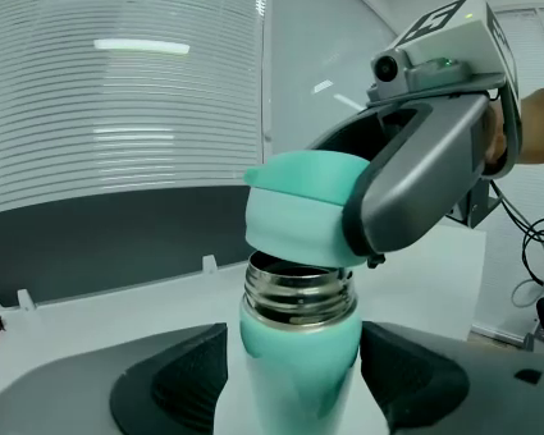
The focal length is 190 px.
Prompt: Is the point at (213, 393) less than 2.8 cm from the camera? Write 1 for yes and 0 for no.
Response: 0

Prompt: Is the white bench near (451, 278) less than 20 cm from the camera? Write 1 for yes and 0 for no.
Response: 0

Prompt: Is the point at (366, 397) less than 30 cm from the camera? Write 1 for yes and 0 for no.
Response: 1

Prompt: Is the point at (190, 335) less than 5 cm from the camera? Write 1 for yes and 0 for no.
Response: 0

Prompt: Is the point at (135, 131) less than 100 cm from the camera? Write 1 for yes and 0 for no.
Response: 1

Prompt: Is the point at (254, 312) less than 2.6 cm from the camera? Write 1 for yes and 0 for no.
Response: 0

